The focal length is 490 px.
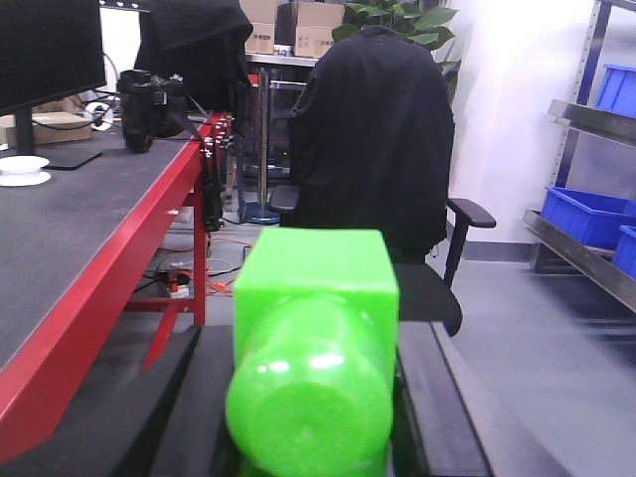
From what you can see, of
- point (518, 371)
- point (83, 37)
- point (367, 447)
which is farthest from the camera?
point (518, 371)

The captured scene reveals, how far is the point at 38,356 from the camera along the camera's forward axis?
1.779ft

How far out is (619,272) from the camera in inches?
75.01

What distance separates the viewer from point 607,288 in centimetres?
195.1

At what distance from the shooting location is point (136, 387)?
0.090 meters

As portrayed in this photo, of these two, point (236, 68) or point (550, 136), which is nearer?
point (236, 68)

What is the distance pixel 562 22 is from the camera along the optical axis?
7.566 feet

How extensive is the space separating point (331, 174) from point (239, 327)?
1.635m

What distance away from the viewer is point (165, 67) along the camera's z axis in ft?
6.424

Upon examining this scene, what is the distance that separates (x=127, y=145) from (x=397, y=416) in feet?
4.668

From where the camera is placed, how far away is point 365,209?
5.685 ft

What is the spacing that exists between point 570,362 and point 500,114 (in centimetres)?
119.8

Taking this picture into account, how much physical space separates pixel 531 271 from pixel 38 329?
8.143 feet

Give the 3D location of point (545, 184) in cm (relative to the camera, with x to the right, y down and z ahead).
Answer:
(123.1, -16.2, 253.6)

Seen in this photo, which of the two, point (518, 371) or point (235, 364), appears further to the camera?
point (518, 371)

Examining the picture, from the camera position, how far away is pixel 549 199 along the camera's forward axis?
2.359 metres

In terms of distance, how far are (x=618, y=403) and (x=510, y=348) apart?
38.8 centimetres

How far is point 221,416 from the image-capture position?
0.282 ft

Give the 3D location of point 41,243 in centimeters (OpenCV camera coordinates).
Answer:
(-42.7, 4.6, 81.4)

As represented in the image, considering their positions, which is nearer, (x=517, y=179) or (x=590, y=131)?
(x=590, y=131)

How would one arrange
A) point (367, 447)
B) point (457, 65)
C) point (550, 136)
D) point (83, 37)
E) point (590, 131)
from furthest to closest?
1. point (457, 65)
2. point (550, 136)
3. point (590, 131)
4. point (83, 37)
5. point (367, 447)

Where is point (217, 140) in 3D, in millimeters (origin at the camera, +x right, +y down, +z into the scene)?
(-319, -278, 1822)

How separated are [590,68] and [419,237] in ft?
4.294
